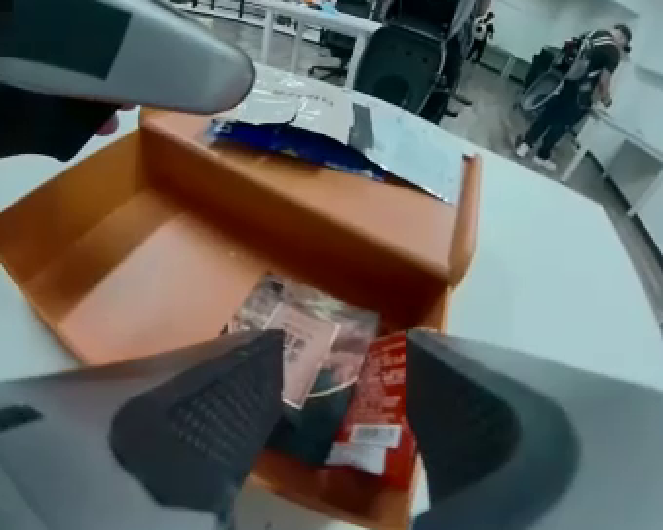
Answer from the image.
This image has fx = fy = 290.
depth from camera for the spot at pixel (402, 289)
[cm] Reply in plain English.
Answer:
It's roughly 17 centimeters from the lens.
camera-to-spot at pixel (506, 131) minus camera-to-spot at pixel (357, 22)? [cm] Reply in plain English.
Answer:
128 centimeters more distance.
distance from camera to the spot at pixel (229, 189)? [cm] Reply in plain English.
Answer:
I'd estimate 18 centimeters.
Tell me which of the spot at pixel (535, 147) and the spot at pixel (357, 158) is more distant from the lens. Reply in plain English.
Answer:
The spot at pixel (535, 147) is deeper.
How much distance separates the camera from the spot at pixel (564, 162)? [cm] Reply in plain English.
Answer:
Close to 261 centimeters.
